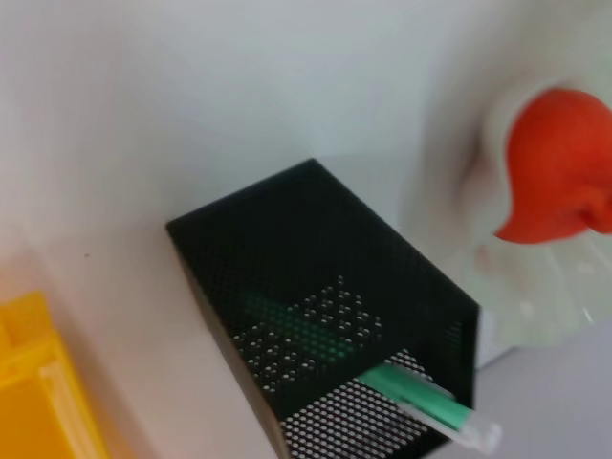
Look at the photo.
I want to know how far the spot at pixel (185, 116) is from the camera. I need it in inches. around 8.5 in
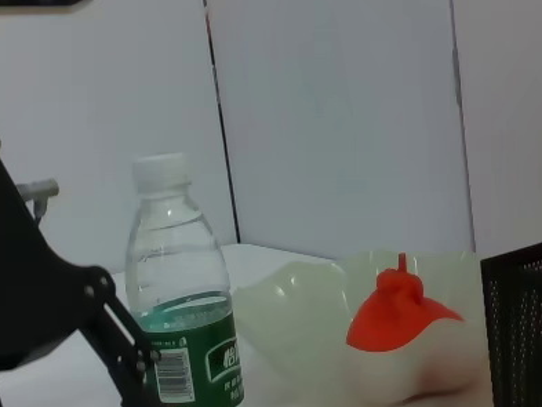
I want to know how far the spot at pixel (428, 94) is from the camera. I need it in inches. around 29.8 in
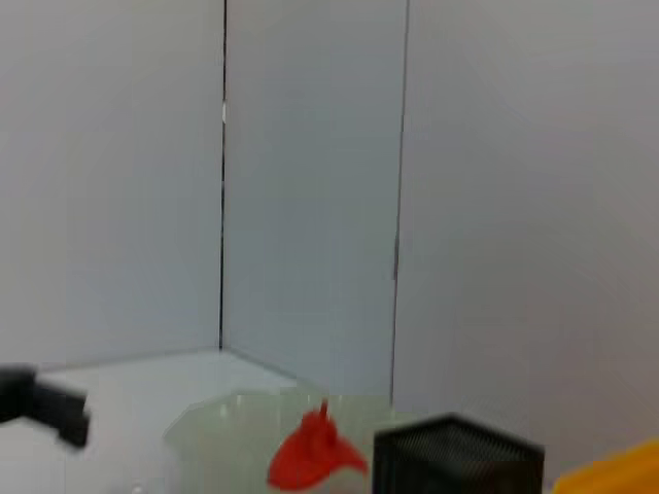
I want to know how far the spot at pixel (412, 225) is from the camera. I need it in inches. around 26.5 in
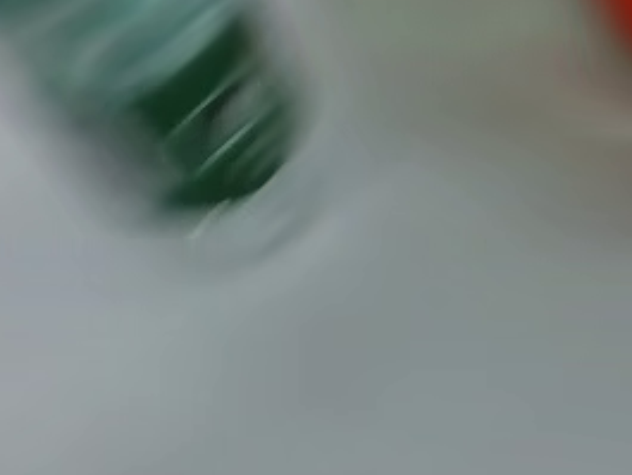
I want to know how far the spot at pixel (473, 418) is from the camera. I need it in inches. around 13.3 in
